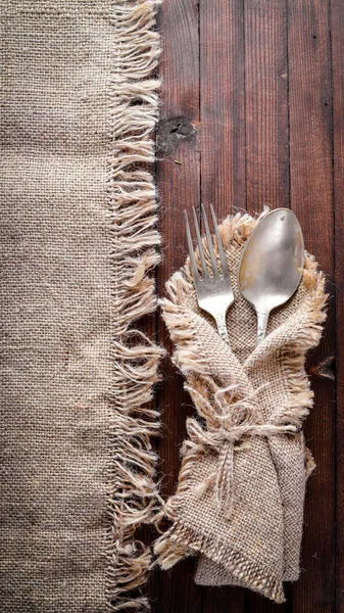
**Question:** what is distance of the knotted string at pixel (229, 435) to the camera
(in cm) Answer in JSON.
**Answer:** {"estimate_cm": 56.6}

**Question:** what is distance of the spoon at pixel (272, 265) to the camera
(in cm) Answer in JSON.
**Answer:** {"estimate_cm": 59.4}

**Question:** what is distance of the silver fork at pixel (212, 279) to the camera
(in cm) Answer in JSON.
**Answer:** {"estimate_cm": 59.2}

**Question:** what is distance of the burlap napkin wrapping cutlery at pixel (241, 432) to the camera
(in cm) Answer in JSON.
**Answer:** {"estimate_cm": 56.6}

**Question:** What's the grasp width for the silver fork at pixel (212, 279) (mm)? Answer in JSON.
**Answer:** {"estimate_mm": 24}

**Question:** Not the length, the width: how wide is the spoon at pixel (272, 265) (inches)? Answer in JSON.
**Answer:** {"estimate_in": 1.6}

